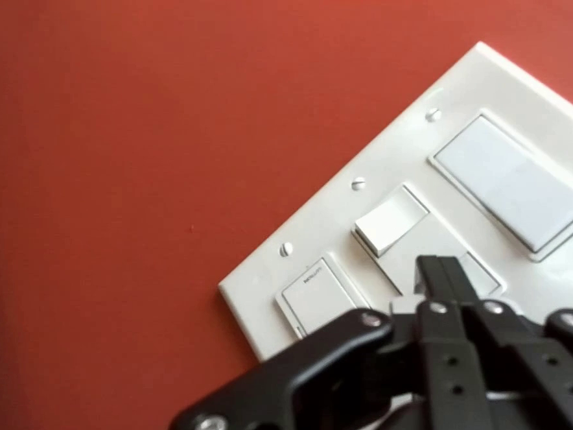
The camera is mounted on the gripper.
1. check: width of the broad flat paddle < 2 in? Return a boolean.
True
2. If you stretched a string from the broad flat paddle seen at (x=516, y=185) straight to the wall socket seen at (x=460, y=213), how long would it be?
About 1 in.
